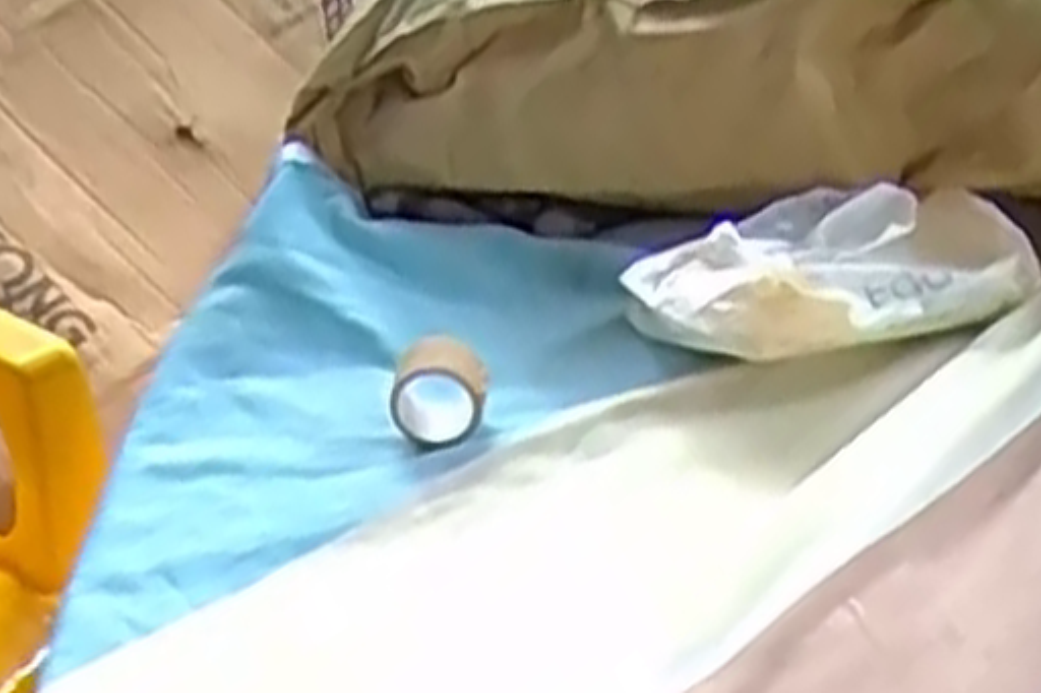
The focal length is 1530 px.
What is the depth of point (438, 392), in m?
0.539
